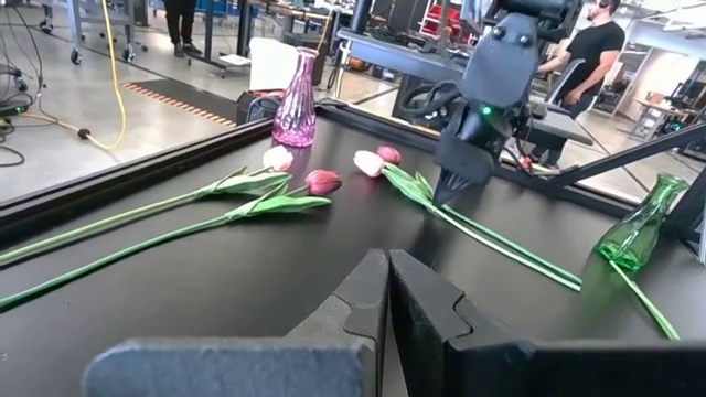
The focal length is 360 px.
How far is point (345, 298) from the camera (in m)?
0.07
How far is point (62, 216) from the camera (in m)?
0.31
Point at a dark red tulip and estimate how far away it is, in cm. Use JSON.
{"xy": [322, 180], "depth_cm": 43.6}
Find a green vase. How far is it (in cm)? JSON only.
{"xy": [626, 243], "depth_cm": 48.2}
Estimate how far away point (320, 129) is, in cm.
68.1
